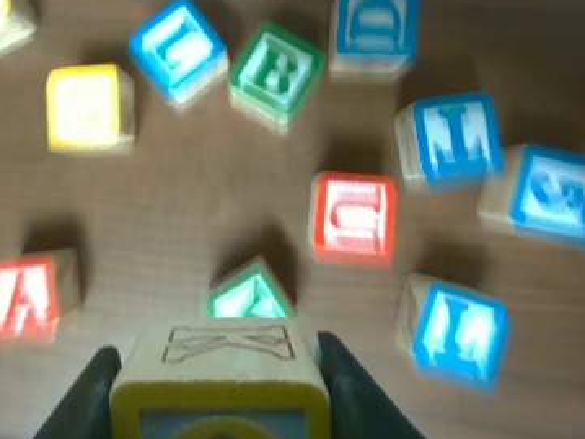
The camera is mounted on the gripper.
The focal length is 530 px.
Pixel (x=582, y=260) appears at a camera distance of twenty-five centimetres.
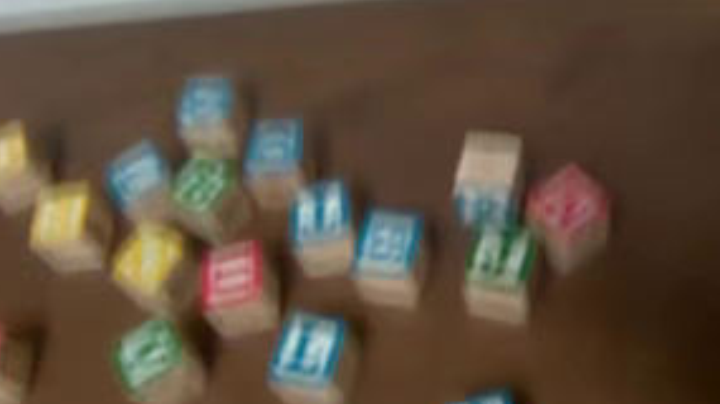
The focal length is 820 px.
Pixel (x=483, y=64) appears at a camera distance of fifty centimetres.
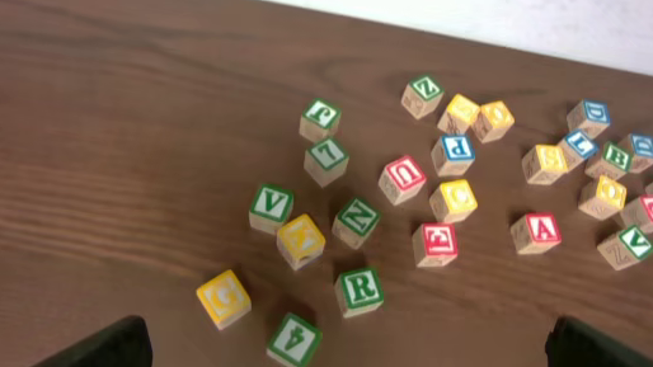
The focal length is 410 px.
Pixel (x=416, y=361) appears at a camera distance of thirty-three centimetres.
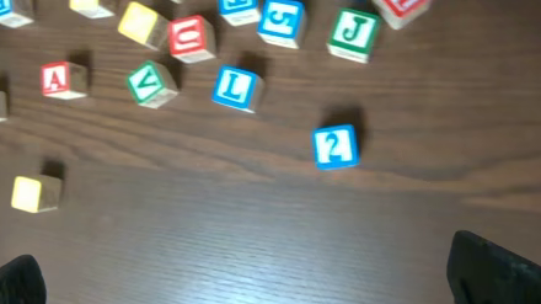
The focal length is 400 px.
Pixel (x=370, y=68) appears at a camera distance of thirty-two centimetres.
